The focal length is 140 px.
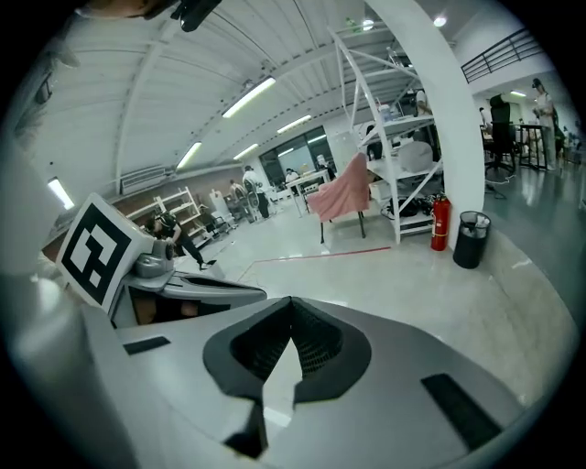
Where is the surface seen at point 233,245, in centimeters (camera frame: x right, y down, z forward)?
(-134.4, 26.5, 293.2)

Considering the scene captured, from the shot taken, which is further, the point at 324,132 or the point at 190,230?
the point at 324,132

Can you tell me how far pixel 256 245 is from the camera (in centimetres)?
236.4

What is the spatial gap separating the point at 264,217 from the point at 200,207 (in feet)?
7.22

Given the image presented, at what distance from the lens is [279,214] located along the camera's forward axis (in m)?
3.85

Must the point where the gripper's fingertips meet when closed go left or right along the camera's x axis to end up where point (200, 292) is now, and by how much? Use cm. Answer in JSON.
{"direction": "left", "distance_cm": 6.8}

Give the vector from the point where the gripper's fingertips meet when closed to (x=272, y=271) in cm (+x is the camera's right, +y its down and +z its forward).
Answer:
(-22.7, 37.4, 139.1)

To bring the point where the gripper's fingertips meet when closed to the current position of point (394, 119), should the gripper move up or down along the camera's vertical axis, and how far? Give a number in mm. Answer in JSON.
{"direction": "up", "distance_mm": 917}

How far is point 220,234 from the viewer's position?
169.72 inches

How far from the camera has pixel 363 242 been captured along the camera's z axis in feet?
4.39

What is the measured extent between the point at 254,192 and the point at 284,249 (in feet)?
7.59

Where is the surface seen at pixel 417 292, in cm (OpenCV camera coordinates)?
(76.7, 37.0, 65.2)

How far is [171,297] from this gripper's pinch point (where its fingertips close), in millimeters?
91

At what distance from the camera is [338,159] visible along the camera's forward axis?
4.63 metres

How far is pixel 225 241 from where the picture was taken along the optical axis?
3.50m

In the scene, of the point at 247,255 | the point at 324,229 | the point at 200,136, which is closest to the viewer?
the point at 324,229

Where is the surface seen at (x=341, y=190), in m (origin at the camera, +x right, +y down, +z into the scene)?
(0.469, -0.417, 1.298)

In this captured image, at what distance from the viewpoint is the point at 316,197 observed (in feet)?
4.66

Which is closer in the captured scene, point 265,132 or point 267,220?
point 267,220

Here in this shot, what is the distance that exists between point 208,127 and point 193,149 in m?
0.63

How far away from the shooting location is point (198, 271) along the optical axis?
6.379 ft

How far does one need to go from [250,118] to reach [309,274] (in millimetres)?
4172

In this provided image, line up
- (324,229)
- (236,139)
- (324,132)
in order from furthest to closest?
(324,132), (236,139), (324,229)

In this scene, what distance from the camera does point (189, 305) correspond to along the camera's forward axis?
0.09 m

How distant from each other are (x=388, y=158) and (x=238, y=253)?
248.0 centimetres

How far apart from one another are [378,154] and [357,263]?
7.802 ft
